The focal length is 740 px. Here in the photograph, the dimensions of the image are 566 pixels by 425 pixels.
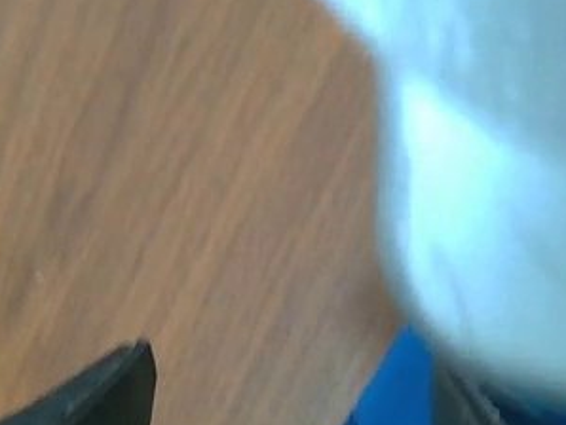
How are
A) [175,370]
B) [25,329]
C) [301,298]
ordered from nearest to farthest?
[301,298] < [175,370] < [25,329]

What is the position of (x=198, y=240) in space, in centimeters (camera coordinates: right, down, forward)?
(-2.5, 0.8, 22.6)

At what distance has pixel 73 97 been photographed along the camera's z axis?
25.7cm

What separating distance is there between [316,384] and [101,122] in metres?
0.11

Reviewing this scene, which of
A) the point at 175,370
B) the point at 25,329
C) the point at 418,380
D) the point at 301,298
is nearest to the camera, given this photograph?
the point at 418,380

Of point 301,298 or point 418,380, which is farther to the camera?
point 301,298

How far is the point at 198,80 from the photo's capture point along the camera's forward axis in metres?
0.23

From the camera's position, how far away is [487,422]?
9.8 cm

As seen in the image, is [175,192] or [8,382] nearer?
[175,192]

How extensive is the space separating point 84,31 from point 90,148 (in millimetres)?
40

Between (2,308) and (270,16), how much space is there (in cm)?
14.3

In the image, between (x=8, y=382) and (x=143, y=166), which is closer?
(x=143, y=166)

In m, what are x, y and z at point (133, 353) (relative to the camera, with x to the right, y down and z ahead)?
(-0.027, 0.026, 0.134)

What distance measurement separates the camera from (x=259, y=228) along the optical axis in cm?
21.5

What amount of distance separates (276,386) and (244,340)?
0.02 meters

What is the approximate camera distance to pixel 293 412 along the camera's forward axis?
8.11 inches

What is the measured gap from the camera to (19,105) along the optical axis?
271 millimetres

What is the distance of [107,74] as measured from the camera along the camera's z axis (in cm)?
25.0

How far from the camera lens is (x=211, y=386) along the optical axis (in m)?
0.22

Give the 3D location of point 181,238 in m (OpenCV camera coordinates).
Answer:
(-0.031, 0.008, 0.230)

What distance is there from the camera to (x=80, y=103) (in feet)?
0.84

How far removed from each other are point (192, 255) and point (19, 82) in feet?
0.33

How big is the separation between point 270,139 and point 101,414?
4.68 inches
